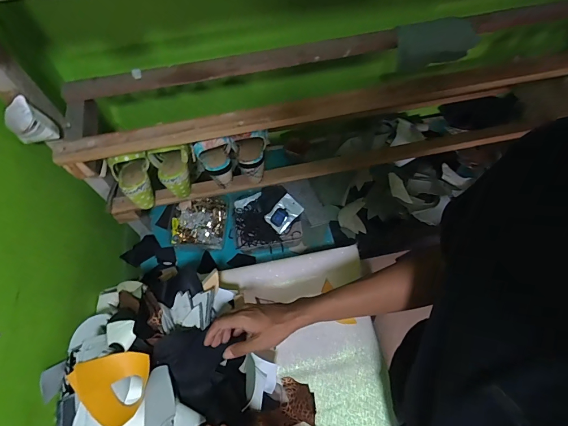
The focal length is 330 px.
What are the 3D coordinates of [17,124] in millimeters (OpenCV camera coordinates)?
(-449, -150, 557)

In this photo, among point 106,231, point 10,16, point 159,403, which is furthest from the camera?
point 106,231

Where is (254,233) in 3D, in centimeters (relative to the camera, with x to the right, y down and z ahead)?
(-8.5, 5.7, 93.9)

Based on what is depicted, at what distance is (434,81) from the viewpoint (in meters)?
0.610

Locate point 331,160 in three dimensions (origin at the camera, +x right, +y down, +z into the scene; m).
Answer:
(0.115, -0.127, 0.801)

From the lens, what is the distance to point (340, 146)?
1.165m

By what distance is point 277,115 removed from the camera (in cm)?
62.2

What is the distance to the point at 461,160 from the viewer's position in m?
1.046

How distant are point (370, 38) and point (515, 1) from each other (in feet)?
1.513

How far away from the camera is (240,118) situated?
0.615m

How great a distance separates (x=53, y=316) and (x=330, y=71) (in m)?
0.883

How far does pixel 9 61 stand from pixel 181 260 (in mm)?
584

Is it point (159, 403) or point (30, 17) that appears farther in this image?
point (30, 17)

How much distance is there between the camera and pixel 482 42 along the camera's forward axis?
0.903 metres

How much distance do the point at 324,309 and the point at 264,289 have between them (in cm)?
29.0

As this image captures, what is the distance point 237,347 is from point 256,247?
1.379 feet

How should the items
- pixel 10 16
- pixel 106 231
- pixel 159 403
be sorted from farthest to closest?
pixel 106 231, pixel 10 16, pixel 159 403

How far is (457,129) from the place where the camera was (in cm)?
113.9

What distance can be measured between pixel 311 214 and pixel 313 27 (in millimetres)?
496

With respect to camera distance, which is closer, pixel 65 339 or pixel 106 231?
pixel 65 339

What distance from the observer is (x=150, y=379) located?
55.0 cm

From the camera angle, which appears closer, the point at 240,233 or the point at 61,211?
the point at 61,211

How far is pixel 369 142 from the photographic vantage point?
108.2 centimetres
